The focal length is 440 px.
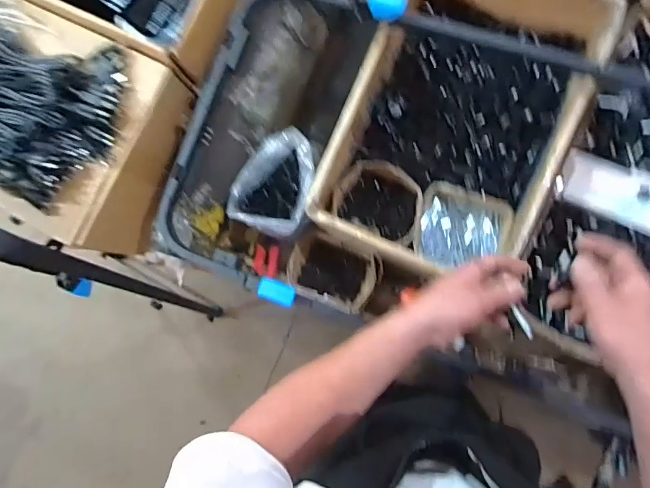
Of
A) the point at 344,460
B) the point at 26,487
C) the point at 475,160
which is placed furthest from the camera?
the point at 26,487

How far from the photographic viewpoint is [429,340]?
50.8 centimetres

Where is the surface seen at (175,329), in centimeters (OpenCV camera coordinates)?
(-58.9, 33.6, 173.8)

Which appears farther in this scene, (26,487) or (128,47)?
(26,487)

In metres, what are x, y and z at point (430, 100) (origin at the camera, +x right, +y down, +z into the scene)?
(0.205, -0.277, 0.854)

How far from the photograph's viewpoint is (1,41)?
0.762 meters

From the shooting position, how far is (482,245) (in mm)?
823

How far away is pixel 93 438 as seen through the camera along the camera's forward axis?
1.762 metres

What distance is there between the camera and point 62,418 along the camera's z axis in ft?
5.685

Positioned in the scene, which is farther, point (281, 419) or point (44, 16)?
point (44, 16)

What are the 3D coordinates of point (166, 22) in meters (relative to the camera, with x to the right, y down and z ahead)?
(-0.310, -0.433, 0.862)

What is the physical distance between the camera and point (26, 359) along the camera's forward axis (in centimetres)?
168.8

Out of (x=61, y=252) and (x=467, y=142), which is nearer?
(x=61, y=252)

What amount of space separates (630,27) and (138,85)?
32.88 inches

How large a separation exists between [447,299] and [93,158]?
0.612 m

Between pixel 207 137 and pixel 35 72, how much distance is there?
283 mm

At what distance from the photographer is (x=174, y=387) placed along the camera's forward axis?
5.820 ft

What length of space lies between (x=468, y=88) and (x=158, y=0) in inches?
24.86

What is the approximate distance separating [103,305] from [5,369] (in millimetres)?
435

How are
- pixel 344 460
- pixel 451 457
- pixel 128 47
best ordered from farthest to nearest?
pixel 128 47, pixel 344 460, pixel 451 457

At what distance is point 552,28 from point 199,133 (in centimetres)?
64.9

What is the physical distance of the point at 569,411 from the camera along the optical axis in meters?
0.856

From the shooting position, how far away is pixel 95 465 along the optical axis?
1768mm
